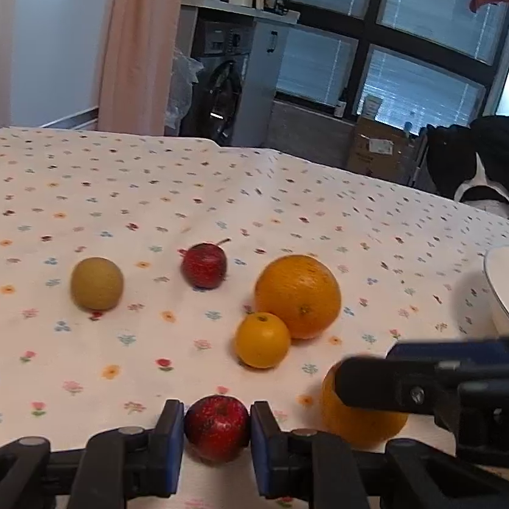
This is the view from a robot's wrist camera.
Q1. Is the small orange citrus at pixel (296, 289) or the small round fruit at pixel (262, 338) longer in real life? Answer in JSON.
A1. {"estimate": "small orange citrus"}

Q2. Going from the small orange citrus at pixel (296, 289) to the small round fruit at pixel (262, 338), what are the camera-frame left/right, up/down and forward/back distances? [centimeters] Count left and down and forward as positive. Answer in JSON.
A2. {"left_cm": 1.7, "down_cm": 2.2, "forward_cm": -1.0}

